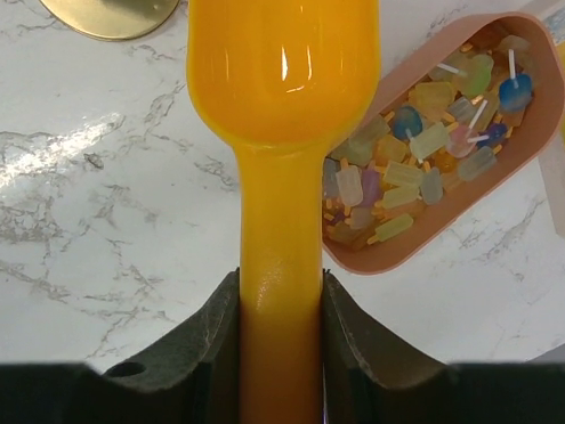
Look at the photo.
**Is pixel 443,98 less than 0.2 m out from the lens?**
Nope

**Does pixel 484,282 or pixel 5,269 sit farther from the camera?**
pixel 484,282

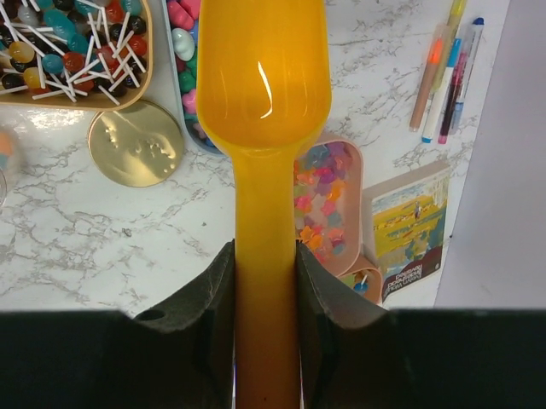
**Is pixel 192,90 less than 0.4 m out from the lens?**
Yep

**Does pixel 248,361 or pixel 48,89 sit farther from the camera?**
pixel 48,89

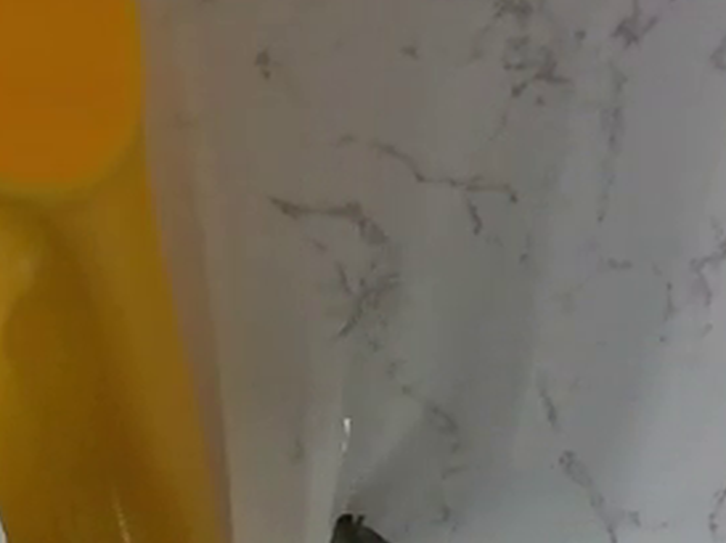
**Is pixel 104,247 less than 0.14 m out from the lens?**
Yep

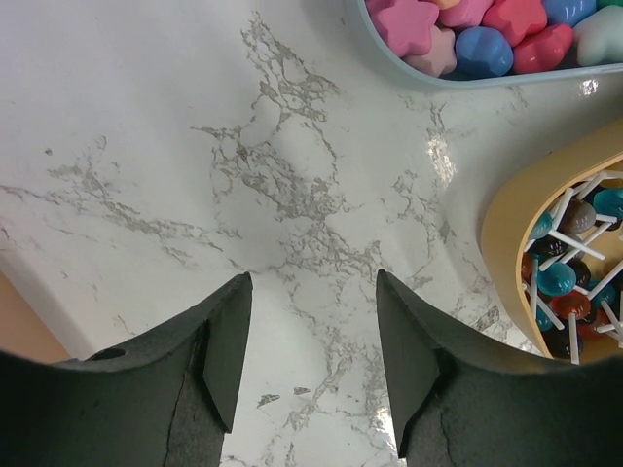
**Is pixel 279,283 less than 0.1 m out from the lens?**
Nope

